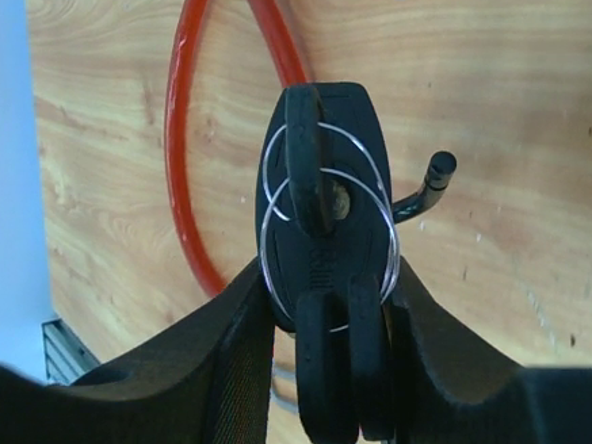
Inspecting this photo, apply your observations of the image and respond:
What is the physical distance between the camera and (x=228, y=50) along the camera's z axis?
0.349m

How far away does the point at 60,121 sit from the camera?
63.2 centimetres

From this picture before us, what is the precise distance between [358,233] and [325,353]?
2.7cm

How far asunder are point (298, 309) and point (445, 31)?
0.503 ft

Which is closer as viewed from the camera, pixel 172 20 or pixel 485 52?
pixel 485 52

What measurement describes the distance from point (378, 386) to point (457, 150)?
147mm

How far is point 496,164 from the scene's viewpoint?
211mm

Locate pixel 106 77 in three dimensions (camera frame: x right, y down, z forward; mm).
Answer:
(-161, -124, 512)

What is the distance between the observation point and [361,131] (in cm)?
12.6

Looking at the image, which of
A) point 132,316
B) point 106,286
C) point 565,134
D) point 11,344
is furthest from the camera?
point 11,344

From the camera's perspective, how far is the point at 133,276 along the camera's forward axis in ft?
1.734

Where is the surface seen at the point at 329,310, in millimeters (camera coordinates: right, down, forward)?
(7, 17, 111)

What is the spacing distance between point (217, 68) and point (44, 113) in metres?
0.390

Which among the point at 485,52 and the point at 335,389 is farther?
the point at 485,52

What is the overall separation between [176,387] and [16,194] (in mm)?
745

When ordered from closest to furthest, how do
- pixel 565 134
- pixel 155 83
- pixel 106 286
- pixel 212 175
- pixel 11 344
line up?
pixel 565 134 < pixel 212 175 < pixel 155 83 < pixel 106 286 < pixel 11 344

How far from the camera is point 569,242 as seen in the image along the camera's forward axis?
0.193m

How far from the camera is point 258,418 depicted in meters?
0.104

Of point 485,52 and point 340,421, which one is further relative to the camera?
point 485,52

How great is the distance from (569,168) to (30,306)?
0.752m

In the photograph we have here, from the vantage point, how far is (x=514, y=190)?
20.7 centimetres

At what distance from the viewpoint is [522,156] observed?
0.202m

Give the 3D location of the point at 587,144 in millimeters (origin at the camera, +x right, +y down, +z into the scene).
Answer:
(96, -26, 182)
